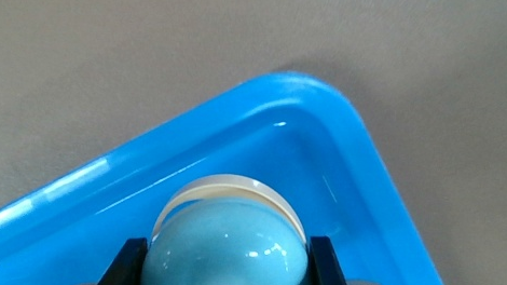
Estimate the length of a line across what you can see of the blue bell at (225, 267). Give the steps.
Actual size ≈ 5.2 cm
Edge pixels: (144, 267), (309, 267)
Size in the image = 309 - 144 = 165 px
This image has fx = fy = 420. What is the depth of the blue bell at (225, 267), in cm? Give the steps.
Distance = focal length * actual size / size in the image = 420 * 5.2 / 165 = 13.2 cm
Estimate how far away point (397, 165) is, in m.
0.21
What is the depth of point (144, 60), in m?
0.21
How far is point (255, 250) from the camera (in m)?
0.12
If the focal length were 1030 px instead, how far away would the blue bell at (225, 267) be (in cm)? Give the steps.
Distance = focal length * actual size / size in the image = 1030 * 5.2 / 165 = 32.5 cm
